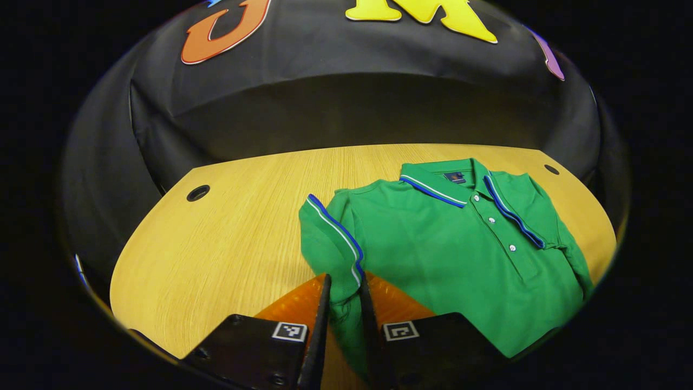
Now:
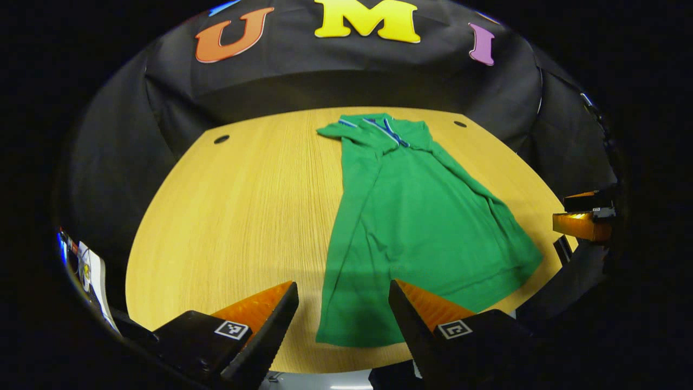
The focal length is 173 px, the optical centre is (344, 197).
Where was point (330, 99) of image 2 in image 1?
[378, 126]
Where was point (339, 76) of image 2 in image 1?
[393, 81]
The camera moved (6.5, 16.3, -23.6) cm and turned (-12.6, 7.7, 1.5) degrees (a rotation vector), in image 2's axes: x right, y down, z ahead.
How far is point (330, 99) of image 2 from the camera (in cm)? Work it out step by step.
In image 1: (378, 126)
Lens distortion: too large to triangulate
Estimated depth ~ 47.5 cm
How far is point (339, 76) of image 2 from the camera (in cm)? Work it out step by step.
In image 1: (393, 81)
Lens distortion: too large to triangulate
Estimated depth ~ 40.7 cm
